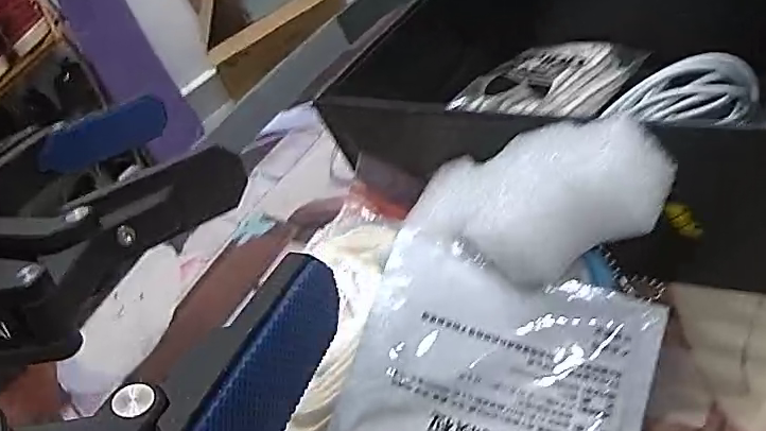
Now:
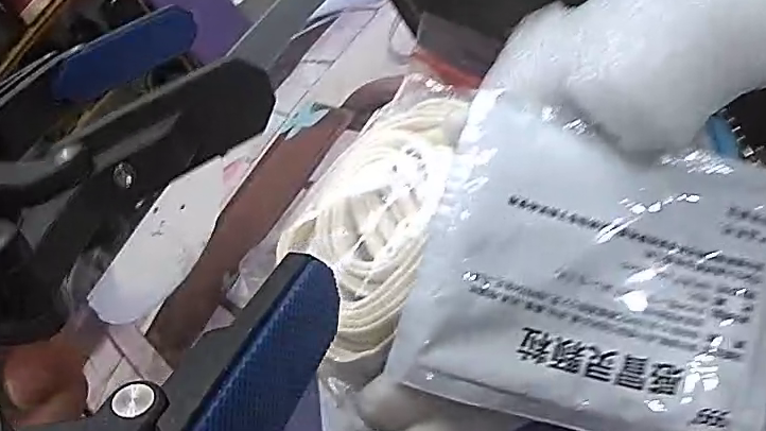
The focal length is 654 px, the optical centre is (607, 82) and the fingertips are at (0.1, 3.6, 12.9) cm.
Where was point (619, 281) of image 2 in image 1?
[507, 381]
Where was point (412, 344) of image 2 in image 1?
[345, 422]
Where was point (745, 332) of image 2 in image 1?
[607, 425]
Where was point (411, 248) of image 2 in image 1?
[346, 348]
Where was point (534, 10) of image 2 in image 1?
[449, 160]
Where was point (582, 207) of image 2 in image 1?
[480, 323]
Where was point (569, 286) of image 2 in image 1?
[467, 383]
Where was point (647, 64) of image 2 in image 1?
[526, 221]
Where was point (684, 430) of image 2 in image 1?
out of view
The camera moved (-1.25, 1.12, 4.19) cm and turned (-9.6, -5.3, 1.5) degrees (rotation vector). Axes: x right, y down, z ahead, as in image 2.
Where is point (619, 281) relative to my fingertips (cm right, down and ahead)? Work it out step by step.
Match in image 1: (507, 381)
Lens distortion: too large to triangulate
Estimated depth ≈ 13.3 cm
Right of the camera ≈ 0.3 cm
Down from the camera ≈ 4.2 cm
Offset = (right, down, depth) - fingertips = (0.3, 4.2, 13.3) - (0.1, 3.6, 12.9) = (0.2, 0.6, 0.4) cm
Between the fingers? yes
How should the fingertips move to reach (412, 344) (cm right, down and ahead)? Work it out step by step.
Match in image 1: (345, 422)
Lens distortion: too large to triangulate
Estimated depth ≈ 13.0 cm
Right of the camera ≈ -4.3 cm
Down from the camera ≈ 5.7 cm
Offset = (right, down, depth) - fingertips = (-4.3, 5.7, 13.0) - (0.1, 3.6, 12.9) = (-4.4, 2.1, 0.1) cm
Between the fingers? no
